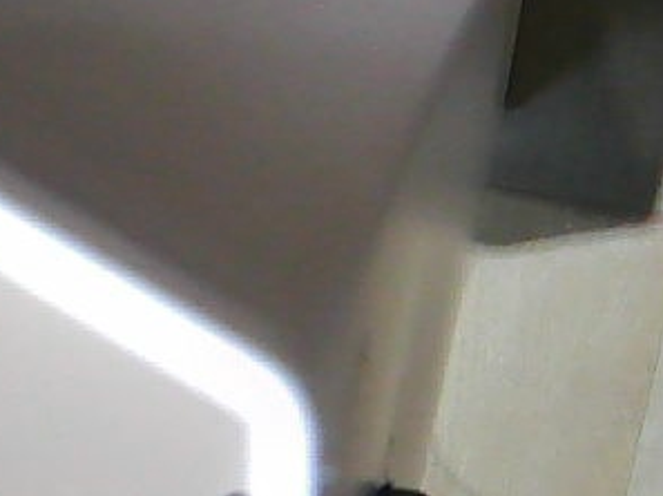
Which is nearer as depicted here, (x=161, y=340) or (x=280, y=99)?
(x=161, y=340)

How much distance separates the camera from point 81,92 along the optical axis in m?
0.129

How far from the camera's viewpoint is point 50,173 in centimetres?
10.4

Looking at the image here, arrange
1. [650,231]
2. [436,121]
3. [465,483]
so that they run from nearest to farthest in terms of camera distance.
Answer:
[436,121] → [650,231] → [465,483]

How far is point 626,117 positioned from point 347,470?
50.9cm

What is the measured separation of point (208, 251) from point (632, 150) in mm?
506

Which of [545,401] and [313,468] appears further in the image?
[545,401]

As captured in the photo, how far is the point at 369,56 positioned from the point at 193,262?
93mm

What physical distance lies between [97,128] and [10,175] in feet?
0.075

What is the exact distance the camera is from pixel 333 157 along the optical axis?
14.1 cm

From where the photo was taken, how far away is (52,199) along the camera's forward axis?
0.322 ft

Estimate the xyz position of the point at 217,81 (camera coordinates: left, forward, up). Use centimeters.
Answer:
(1.5, 14.8, 2.2)

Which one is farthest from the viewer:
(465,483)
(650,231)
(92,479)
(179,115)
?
(465,483)

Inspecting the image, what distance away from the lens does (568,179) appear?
0.586 meters

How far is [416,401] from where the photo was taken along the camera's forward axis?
0.268m

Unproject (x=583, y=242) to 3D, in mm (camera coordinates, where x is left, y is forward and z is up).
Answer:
(-131, 574, 3)

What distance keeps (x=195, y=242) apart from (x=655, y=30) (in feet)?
1.659

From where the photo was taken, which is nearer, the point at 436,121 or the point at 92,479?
the point at 436,121

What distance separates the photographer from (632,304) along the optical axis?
556 mm

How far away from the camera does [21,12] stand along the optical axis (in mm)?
145

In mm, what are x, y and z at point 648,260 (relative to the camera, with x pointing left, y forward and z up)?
(-154, 541, -6)

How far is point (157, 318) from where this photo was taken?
0.282ft

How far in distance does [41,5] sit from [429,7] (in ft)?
0.310
